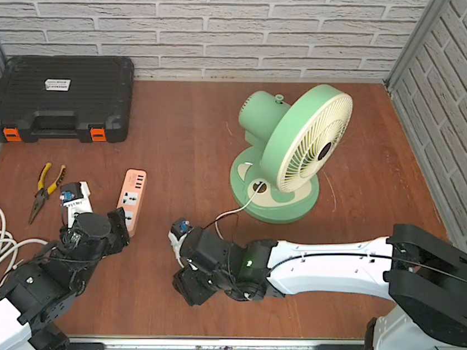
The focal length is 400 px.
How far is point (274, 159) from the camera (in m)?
0.739
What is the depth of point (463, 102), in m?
0.957
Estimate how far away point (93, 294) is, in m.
0.845
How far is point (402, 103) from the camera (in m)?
1.235
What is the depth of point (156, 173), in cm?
102.7
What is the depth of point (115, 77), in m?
1.138
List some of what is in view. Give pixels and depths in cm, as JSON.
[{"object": "yellow handled pliers", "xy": [39, 200], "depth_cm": 96.2}, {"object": "black plastic tool case", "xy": [44, 96], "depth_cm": 109.5}]
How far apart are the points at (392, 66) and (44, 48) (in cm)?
104.4
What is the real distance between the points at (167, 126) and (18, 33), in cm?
49.9
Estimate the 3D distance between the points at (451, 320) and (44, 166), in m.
0.866
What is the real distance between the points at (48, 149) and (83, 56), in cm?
30.9
